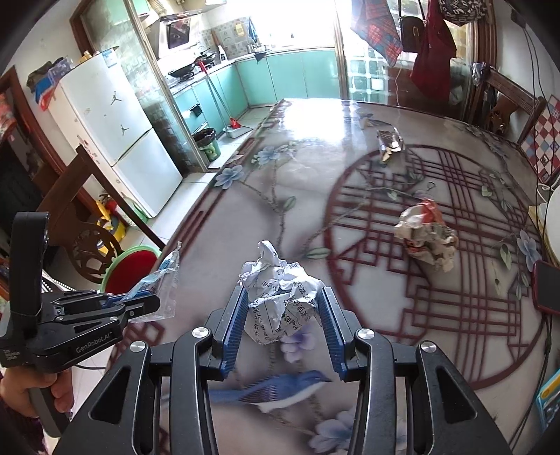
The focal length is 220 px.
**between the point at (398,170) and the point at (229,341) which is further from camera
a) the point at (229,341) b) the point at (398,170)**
b

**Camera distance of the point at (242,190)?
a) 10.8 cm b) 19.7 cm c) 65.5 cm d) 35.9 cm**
d

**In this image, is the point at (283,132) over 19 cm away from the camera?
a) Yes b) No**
a

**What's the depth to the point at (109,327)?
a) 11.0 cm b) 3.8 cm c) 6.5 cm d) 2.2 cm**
a

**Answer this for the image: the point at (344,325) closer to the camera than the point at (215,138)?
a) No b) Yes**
b

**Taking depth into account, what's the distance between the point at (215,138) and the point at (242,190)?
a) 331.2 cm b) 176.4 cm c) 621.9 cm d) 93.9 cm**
b

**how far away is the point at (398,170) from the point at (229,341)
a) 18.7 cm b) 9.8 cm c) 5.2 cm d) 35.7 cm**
d

